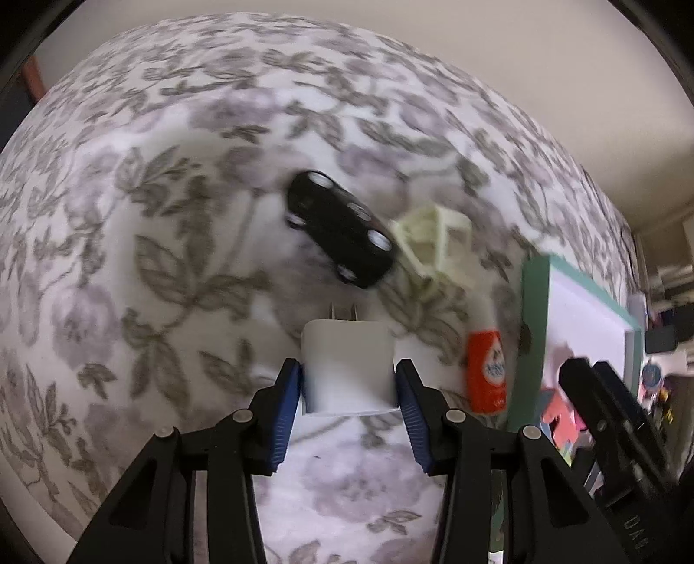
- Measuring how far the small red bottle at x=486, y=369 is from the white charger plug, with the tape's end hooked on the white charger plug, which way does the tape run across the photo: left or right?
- Right.
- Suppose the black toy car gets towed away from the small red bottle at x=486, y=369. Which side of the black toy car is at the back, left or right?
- Right.
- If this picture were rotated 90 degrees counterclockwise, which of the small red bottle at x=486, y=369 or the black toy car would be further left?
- The black toy car.
